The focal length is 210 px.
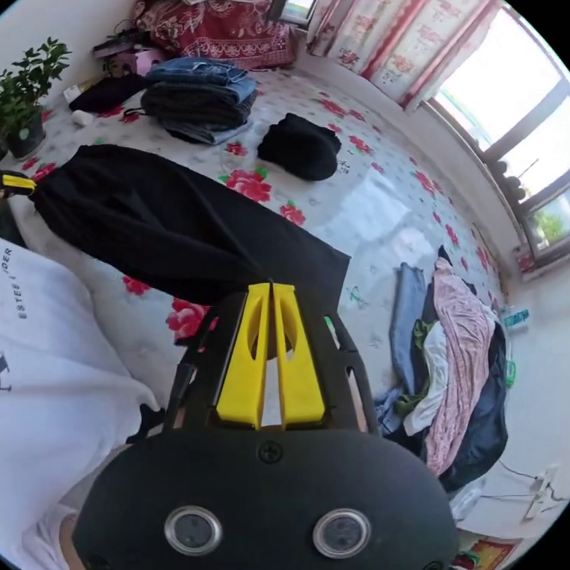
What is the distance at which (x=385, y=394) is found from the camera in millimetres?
611

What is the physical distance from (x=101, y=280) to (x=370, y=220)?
998 millimetres

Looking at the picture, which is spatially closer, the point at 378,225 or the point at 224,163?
the point at 224,163

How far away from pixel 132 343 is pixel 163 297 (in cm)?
13.8

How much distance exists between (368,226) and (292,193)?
35.0cm

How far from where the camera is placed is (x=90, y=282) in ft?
1.294

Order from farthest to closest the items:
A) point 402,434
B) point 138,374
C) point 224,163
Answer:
point 224,163 → point 402,434 → point 138,374

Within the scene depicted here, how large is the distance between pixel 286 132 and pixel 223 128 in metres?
0.255

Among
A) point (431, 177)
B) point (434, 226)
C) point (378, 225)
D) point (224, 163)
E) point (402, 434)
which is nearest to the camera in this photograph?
point (402, 434)

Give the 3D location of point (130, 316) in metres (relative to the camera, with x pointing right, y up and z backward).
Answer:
(-0.370, -0.076, -0.417)

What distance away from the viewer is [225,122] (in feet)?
2.077

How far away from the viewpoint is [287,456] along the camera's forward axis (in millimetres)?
43

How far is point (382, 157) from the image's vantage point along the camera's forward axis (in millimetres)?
1183

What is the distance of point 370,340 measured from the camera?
0.662 m

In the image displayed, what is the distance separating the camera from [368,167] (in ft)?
3.425

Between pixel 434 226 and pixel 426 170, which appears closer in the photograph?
pixel 434 226

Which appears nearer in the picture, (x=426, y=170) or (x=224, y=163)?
(x=224, y=163)

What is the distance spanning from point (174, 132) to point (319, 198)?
0.651 meters

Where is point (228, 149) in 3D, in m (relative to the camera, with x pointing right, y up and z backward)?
(-0.209, 0.540, -0.719)

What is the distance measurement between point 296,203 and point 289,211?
0.186 ft

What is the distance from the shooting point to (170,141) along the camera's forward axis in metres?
0.635

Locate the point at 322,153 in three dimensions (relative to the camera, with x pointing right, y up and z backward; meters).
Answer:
(0.145, 0.474, -0.685)

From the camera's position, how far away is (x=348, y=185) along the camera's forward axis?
2.952ft
